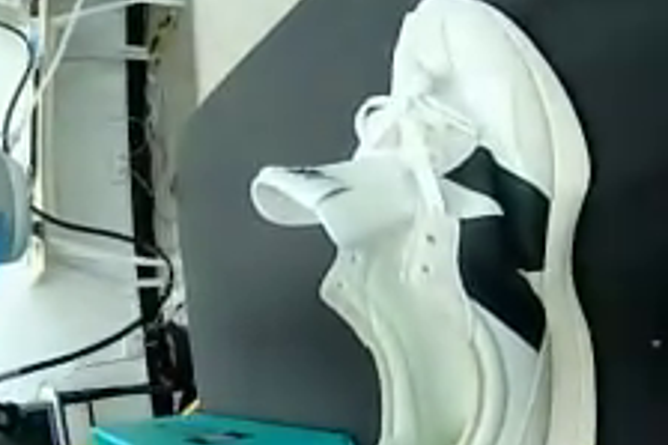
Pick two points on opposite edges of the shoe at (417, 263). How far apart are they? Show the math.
True size ≈ 14.9 cm
Opposite edges: (326, 301), (583, 196)
Size in the image = √((583 - 326)² + (301 - 196)²) = 278 px
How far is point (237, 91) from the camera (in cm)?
70.9
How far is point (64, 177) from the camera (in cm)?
323.8
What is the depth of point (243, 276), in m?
0.703
